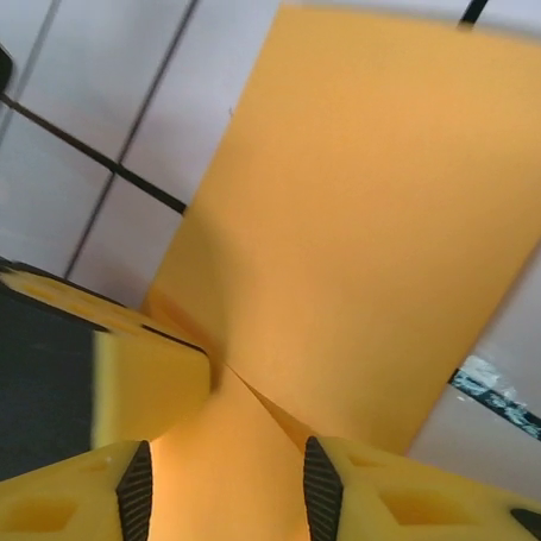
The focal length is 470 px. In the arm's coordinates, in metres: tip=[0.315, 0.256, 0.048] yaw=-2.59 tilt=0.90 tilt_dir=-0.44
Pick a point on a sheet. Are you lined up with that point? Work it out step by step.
Sheet: at (398, 238)
Going straight down, the gripper lands at: (308, 449)
Gap right in the picture ≈ 0.029 m
Gap up in the picture ≈ 0.050 m
Picture right, in the arm's axes = (cos(yaw), sin(yaw)) = (cos(-2.59), sin(-2.59)) = (-0.852, -0.524)
Picture up, in the arm's axes = (-sin(yaw), cos(yaw)) = (0.524, -0.852)
Move = gap right · picture right + gap up · picture up = 0.029 · (-0.852, -0.524) + 0.050 · (0.524, -0.852) = (0.001, -0.058) m
Target = tip + move = (0.315, 0.256) + (0.001, -0.058) = (0.316, 0.198) m
Distance to move = √(0.001² + (-0.058)²) = 0.058 m
Lined up (within 0.02 m)? 0.058 ≥ 0.02, so no
